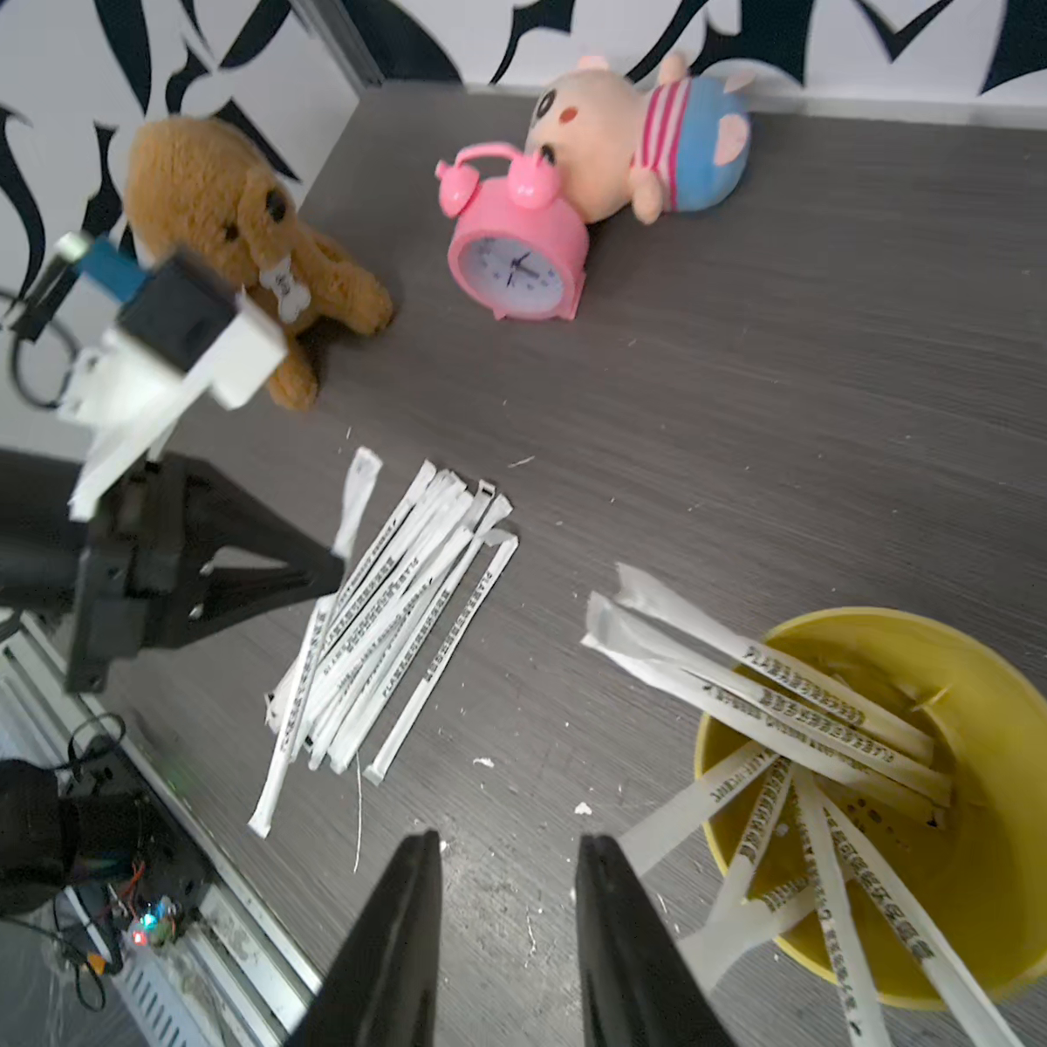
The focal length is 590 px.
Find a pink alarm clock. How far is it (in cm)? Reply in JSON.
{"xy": [523, 237], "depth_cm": 41.3}
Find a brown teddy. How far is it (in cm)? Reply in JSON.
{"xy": [208, 201], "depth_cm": 42.5}
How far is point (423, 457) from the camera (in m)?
0.52
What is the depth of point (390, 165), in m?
0.66
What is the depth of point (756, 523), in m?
0.39
